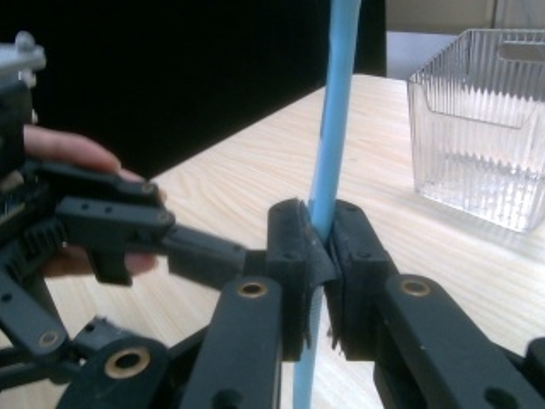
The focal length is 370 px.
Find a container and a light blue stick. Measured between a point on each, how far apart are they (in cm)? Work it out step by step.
Container: at (508, 92), depth ≈ 30.5 cm
Light blue stick: at (338, 84), depth ≈ 7.3 cm
Gap in the image plane ≈ 19.2 cm
Depth gap = 30.5 − 7.3 = 23.2 cm
Total distance = √(gap in the image plane² + depth gap²) = √(19.2² + 23.2²) = 30.1 cm
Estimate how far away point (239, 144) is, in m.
0.48
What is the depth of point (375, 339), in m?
0.07
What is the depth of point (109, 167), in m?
0.17
